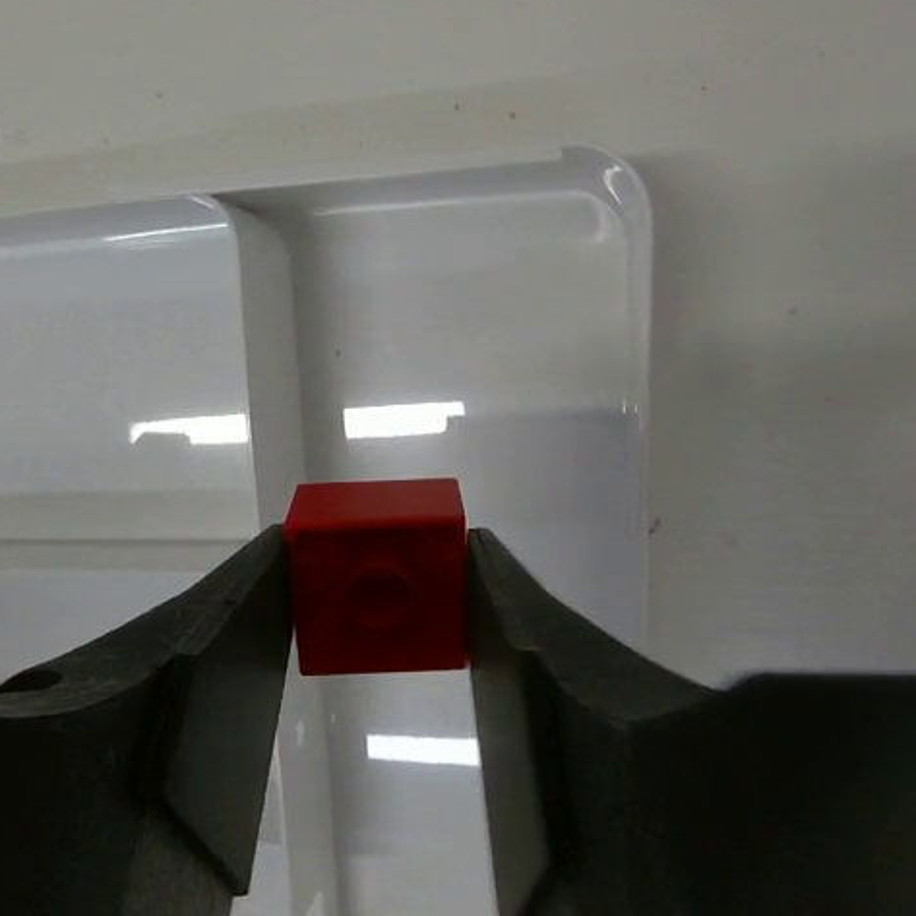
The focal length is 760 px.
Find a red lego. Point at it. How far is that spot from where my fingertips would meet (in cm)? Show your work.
Where the fingertips would meet: at (378, 543), depth ≈ 14.9 cm
Red lego: at (376, 549), depth ≈ 13.4 cm
Forward = object depth - fingertip depth = 13.4 - 14.9 = -1.5 cm
Right of the fingertips ≈ 0.0 cm
Down from the fingertips ≈ -0.1 cm
Distance = sqrt(forward^2 + right^2 + down^2) = sqrt((-1.5)^2 + 0.0^2 + (-0.1)^2) = 1.5 cm
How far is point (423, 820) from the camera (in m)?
0.239
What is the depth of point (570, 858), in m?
0.061
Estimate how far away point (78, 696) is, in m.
0.068
